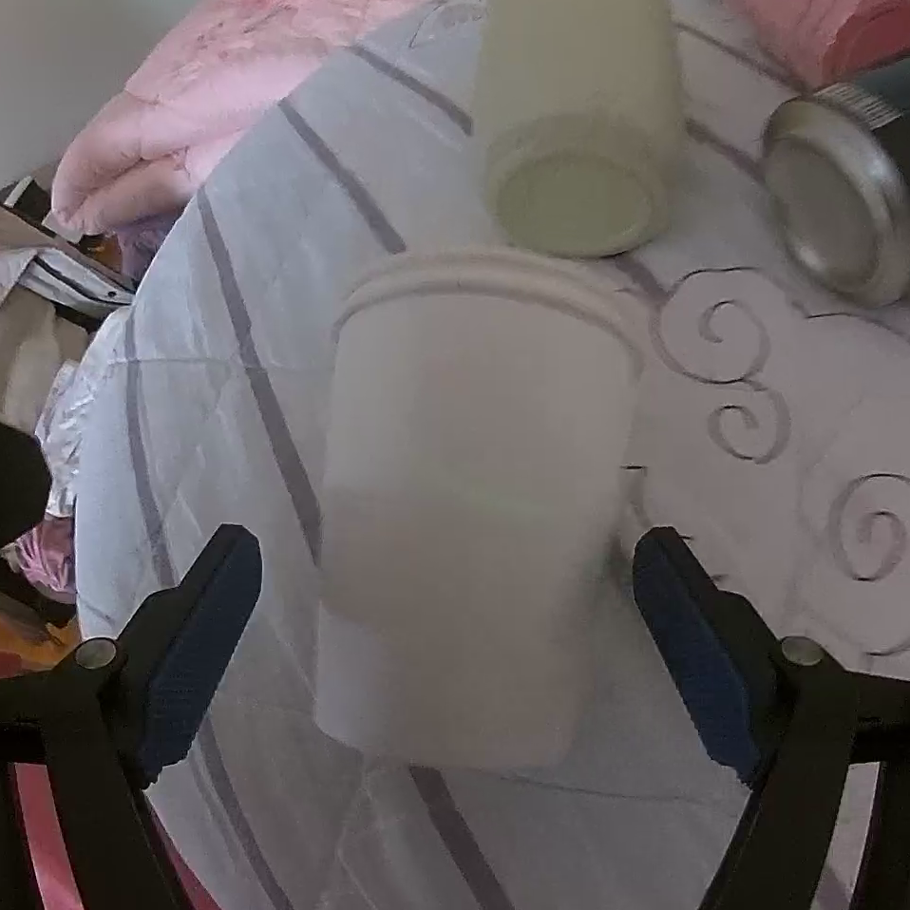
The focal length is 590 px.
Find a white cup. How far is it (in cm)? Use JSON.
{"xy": [483, 372], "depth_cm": 10.4}
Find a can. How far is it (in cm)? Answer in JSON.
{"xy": [884, 162], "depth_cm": 10.3}
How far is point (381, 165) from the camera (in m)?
0.25
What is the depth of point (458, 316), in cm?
10.5
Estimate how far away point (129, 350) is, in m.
0.24
